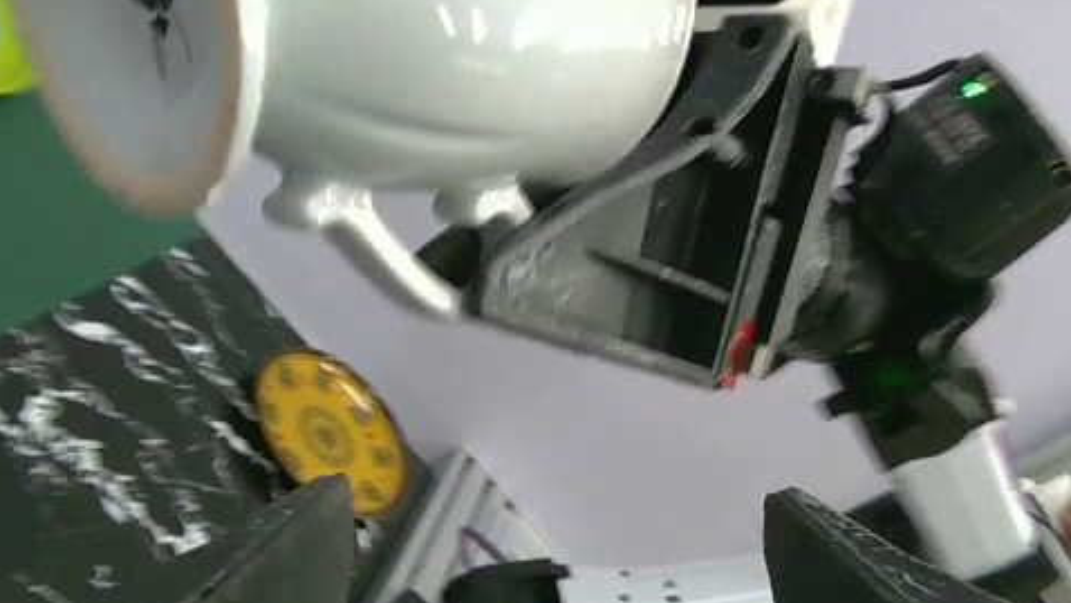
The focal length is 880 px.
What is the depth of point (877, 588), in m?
0.10
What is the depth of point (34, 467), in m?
0.46
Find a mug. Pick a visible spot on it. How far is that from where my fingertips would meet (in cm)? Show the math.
Where the fingertips would meet: at (561, 507), depth ≈ 14.9 cm
Mug: at (458, 25), depth ≈ 13.6 cm
Ahead = object depth - fingertip depth = 13.6 - 14.9 = -1.3 cm
Right of the fingertips ≈ -1.6 cm
Down from the fingertips ≈ -7.7 cm
Distance = √(ahead² + right² + down²) = √((-1.3)² + (-1.6)² + (-7.7)²) = 8.0 cm
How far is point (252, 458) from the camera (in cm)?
59.6
